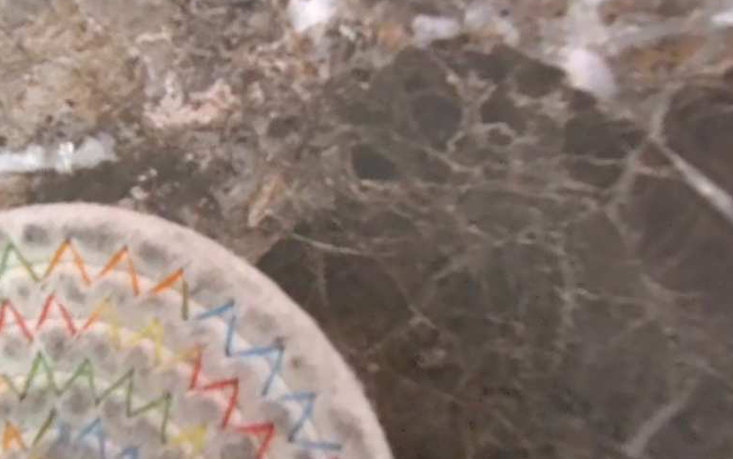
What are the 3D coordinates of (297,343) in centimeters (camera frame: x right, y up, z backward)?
(-1.1, -1.6, -9.6)

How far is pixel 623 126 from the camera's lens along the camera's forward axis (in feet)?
0.360

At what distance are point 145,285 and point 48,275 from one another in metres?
0.016

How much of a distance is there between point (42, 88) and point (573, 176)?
0.292 ft

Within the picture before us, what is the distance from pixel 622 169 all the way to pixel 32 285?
0.094 metres

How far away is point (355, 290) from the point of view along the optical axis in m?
0.105

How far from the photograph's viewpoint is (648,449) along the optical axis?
106 mm

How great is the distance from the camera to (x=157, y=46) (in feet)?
0.345

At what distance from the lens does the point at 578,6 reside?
111 millimetres

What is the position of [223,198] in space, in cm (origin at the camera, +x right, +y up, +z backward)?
(-2.4, 0.5, -10.4)

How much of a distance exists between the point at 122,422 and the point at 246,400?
20 mm

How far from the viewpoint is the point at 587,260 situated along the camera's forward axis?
0.353 feet

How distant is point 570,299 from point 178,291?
0.060 meters

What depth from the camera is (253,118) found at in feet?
0.346

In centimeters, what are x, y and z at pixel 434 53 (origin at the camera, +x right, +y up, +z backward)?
(1.0, 2.7, -10.9)

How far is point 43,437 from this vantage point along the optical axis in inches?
3.63

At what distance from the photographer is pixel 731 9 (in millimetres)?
112
